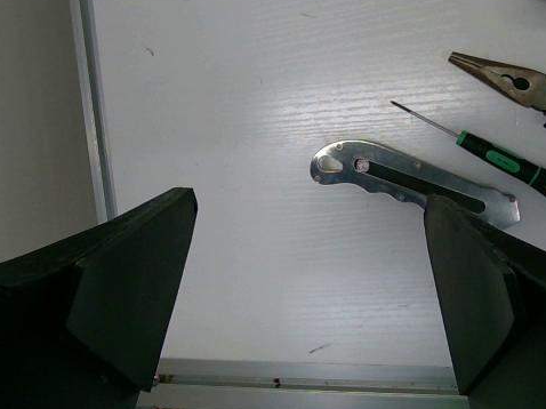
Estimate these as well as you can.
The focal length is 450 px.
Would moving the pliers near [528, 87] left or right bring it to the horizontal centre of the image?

left

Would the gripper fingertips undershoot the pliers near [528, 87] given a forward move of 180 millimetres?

no

